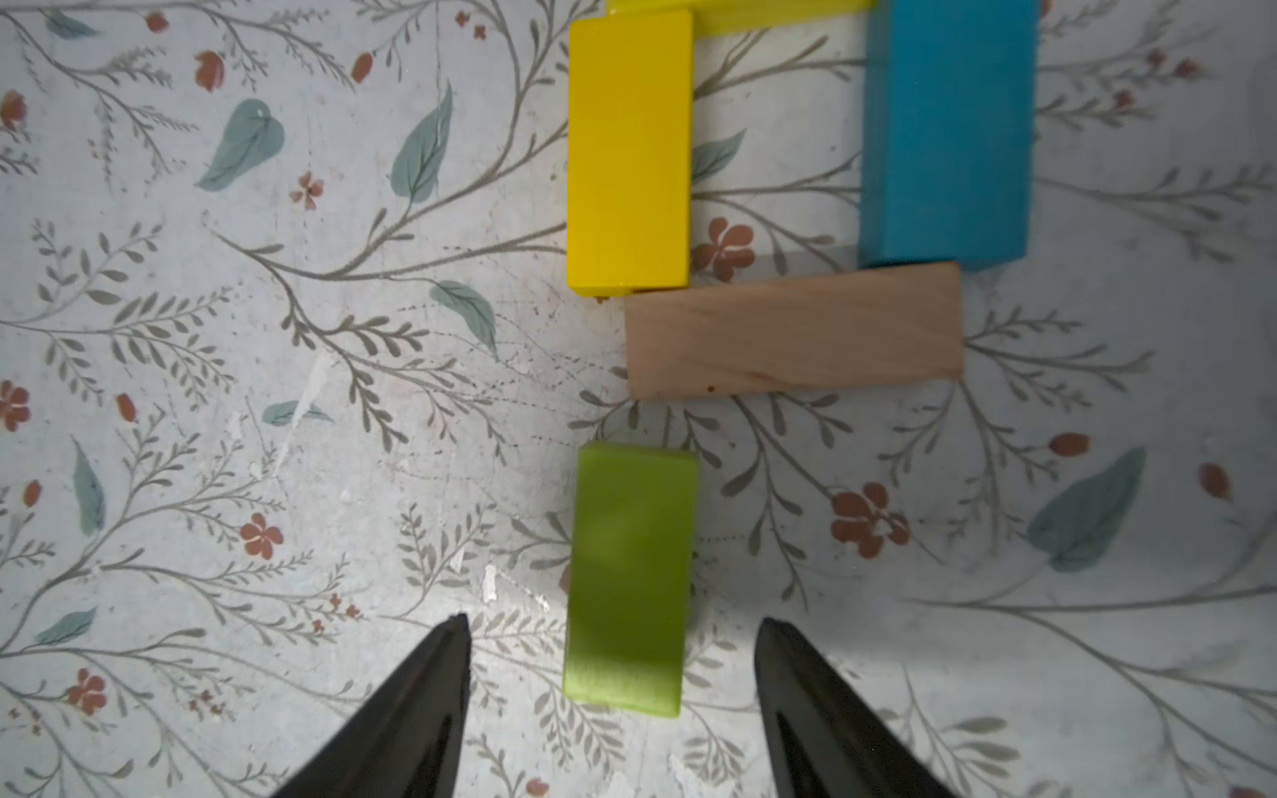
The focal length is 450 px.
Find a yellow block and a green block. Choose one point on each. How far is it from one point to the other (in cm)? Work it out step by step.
Yellow block: at (629, 151), depth ≈ 10.7 cm
Green block: at (629, 580), depth ≈ 11.0 cm
Difference in the image plane ≈ 9.7 cm
Depth difference = 11.0 - 10.7 = 0.3 cm
Straight-line distance = √(difference in the image plane² + depth difference²) = √(9.7² + 0.3²) = 9.7 cm
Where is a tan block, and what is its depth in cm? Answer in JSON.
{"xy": [795, 331], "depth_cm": 10.3}
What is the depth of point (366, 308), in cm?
13.4
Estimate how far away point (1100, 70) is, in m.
0.106
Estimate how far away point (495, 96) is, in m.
0.127
